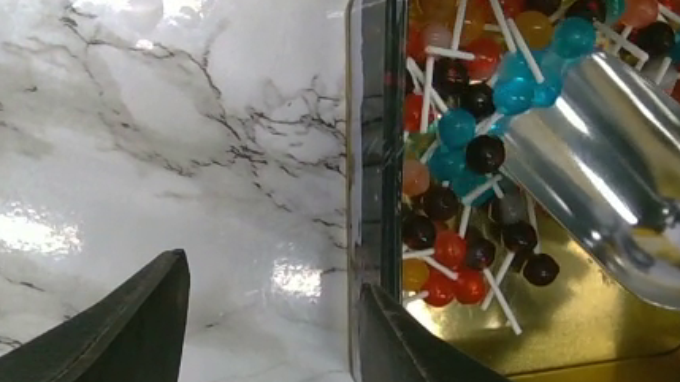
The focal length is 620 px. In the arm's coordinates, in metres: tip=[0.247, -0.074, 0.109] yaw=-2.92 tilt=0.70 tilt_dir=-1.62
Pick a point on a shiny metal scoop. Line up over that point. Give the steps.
Shiny metal scoop: at (671, 211)
Going straight down, the gripper lands at: (220, 222)
Gap right in the image ≈ 0.149 m
Gap up in the image ≈ 0.010 m
Image right, in the arm's axes = (cos(yaw), sin(yaw)) = (cos(-2.92), sin(-2.92)) = (-0.976, -0.220)
Image up, in the arm's axes = (-sin(yaw), cos(yaw)) = (0.220, -0.976)
Move = gap right × image right + gap up × image up = 0.149 × (-0.976, -0.220) + 0.010 × (0.220, -0.976) = (-0.143, -0.043) m
New position = tip + move = (0.247, -0.074) + (-0.143, -0.043) = (0.104, -0.117) m
Length of the move = √((-0.143)² + (-0.043)²) = 0.149 m
Lined up before the move (within 0.02 m)? 0.149 ≥ 0.02, so no
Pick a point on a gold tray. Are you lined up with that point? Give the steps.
Gold tray: at (599, 351)
Going straight down, the gripper lands at: (220, 222)
Gap right in the image ≈ 0.173 m
Gap up in the image ≈ -0.068 m
Image right, in the arm's axes = (cos(yaw), sin(yaw)) = (cos(-2.92), sin(-2.92)) = (-0.976, -0.220)
Image up, in the arm's axes = (-sin(yaw), cos(yaw)) = (0.220, -0.976)
Move = gap right × image right + gap up × image up = 0.173 × (-0.976, -0.220) + (-0.068) × (0.220, -0.976) = (-0.184, 0.028) m
New position = tip + move = (0.247, -0.074) + (-0.184, 0.028) = (0.063, -0.046) m
Length of the move = √((-0.184)² + 0.028²) = 0.186 m
Lined up (within 0.02 m)? 0.186 ≥ 0.02, so no
